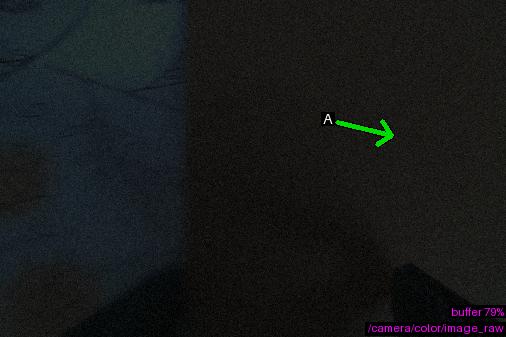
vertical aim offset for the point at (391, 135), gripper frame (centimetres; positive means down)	-3.7
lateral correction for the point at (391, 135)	right
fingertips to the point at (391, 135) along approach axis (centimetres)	2.4
